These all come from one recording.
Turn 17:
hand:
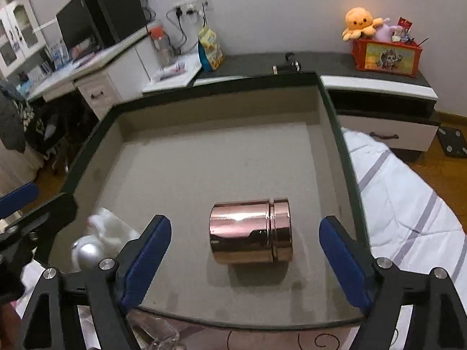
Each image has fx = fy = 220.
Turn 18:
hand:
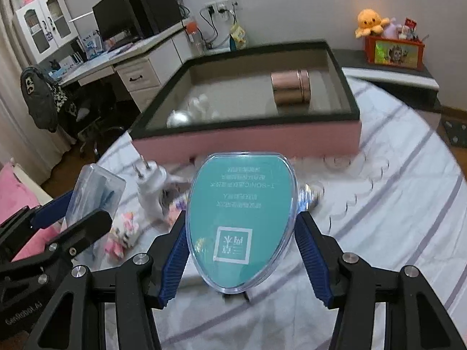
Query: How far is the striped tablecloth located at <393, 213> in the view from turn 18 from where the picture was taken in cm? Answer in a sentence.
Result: It's about 16.8 centimetres away.
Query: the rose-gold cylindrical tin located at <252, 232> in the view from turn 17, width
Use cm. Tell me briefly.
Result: About 4.9 centimetres.
